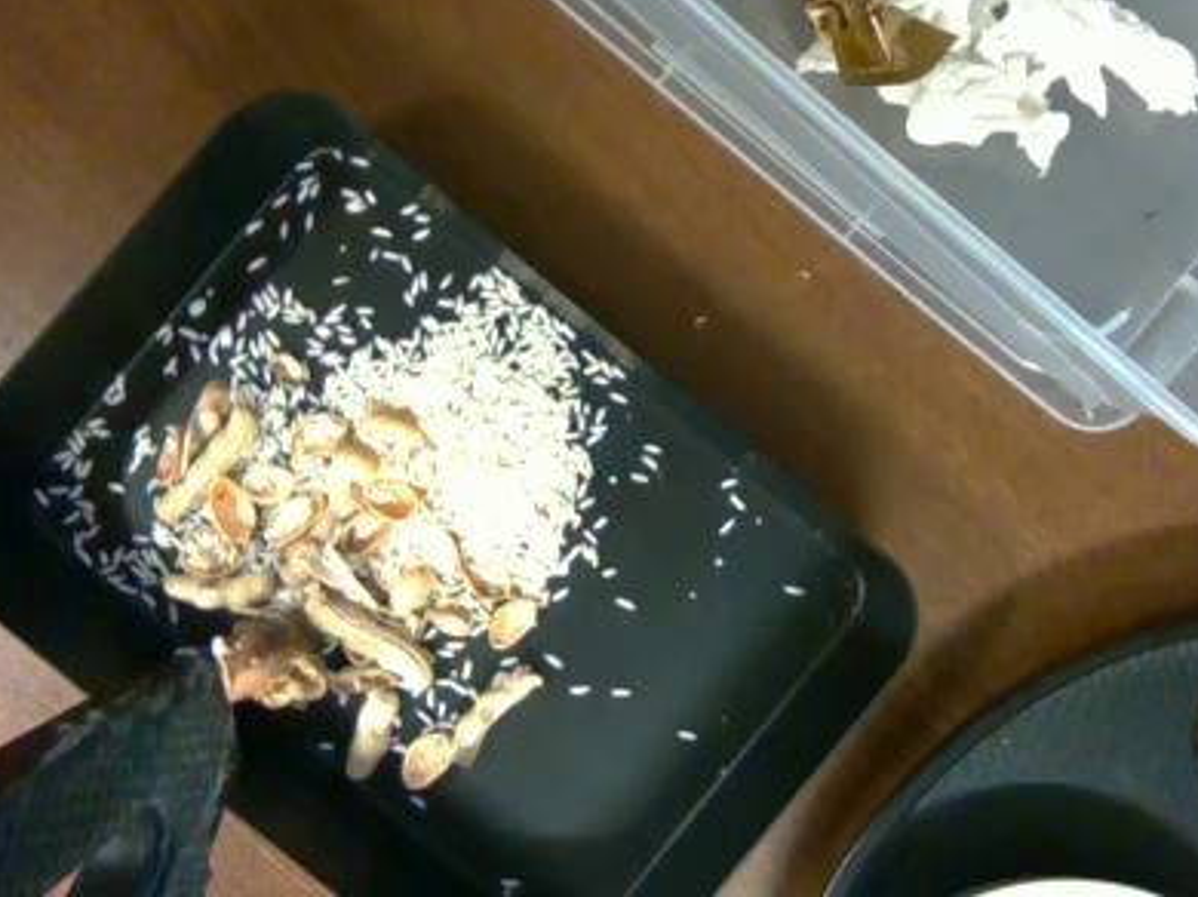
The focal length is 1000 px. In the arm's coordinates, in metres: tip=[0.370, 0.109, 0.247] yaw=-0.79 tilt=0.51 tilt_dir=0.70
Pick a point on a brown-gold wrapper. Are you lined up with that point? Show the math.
Brown-gold wrapper: at (889, 47)
Where the gripper would land: (687, 487)
Error right in the image ~ 0.061 m
Error up in the image ~ 0.141 m
Image right, in the arm's axes = (cos(yaw), sin(yaw)) = (cos(-0.79), sin(-0.79)) = (0.704, -0.710)
Image up, in the arm's axes = (-sin(yaw), cos(yaw)) = (0.710, 0.704)
Move = error right * image right + error up * image up = 0.061 * (0.704, -0.710) + 0.141 * (0.710, 0.704) = (0.143, 0.056) m
Target = tip + move = (0.370, 0.109) + (0.143, 0.056) = (0.513, 0.165) m
Length of the move = sqrt(0.143**2 + 0.056**2) = 0.154 m
Lined up (within 0.02 m)? 0.154 >= 0.02, so no
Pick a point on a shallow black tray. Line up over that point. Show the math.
Shallow black tray: at (603, 806)
Where the gripper would land: (687, 487)
Error right in the image ~ -0.028 m
Error up in the image ~ -0.110 m
Image right, in the arm's axes = (cos(yaw), sin(yaw)) = (cos(-0.79), sin(-0.79)) = (0.704, -0.710)
Image up, in the arm's axes = (-sin(yaw), cos(yaw)) = (0.710, 0.704)
Move = error right * image right + error up * image up = -0.028 * (0.704, -0.710) + (-0.110) * (0.710, 0.704) = (-0.098, -0.058) m
Target = tip + move = (0.370, 0.109) + (-0.098, -0.058) = (0.272, 0.051) m
Length of the move = sqrt((-0.098)**2 + (-0.058)**2) = 0.114 m
Already lined up (within 0.02 m)? 0.114 >= 0.02, so no
